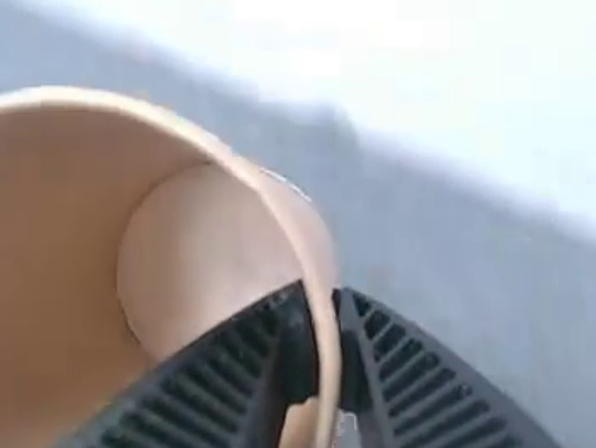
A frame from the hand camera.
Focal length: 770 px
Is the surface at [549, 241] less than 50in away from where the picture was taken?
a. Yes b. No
a. Yes

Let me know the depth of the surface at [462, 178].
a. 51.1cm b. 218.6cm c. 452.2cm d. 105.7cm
a. 51.1cm

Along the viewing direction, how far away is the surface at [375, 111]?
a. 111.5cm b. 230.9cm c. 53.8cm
c. 53.8cm

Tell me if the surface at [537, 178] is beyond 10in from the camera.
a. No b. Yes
b. Yes

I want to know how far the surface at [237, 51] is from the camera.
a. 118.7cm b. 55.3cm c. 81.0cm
b. 55.3cm

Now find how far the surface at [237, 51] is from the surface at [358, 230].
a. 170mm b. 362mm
a. 170mm

